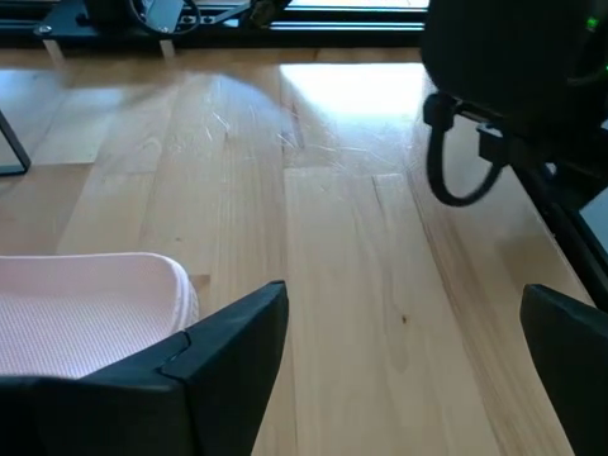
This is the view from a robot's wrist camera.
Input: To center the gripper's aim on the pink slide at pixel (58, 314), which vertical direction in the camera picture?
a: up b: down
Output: b
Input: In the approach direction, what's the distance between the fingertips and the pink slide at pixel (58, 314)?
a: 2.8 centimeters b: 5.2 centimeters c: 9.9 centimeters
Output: c
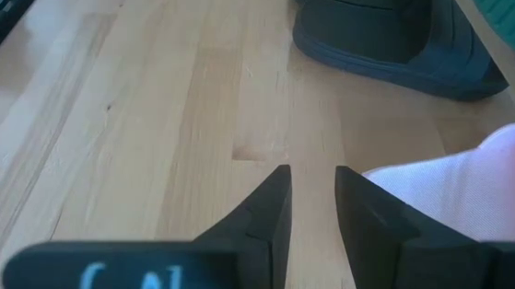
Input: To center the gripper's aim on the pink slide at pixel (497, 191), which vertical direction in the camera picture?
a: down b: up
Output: a
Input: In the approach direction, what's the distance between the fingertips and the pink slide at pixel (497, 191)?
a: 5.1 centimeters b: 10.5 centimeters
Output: b
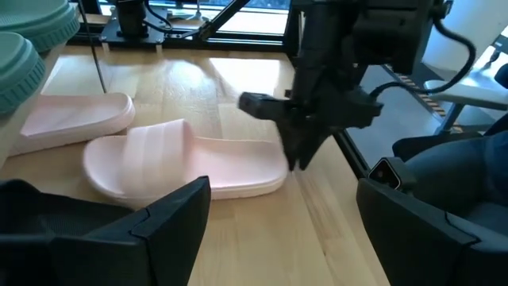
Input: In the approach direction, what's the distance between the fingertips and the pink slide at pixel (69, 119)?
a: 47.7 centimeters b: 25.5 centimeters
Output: b
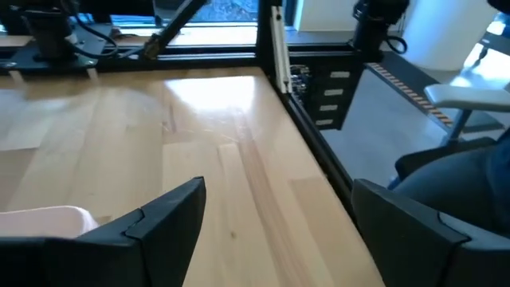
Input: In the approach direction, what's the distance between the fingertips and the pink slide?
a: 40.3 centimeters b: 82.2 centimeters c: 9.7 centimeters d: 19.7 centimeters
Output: c
